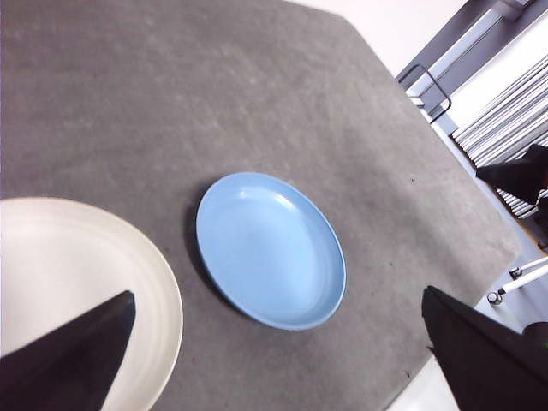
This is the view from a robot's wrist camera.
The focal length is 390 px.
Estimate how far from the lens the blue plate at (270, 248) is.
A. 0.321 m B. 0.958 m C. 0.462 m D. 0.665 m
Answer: C. 0.462 m
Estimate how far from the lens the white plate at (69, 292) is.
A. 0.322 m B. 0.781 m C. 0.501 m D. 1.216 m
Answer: A. 0.322 m
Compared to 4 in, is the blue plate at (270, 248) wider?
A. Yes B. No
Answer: A. Yes
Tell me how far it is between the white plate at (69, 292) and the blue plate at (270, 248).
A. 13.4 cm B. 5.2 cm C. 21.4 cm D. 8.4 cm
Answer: C. 21.4 cm
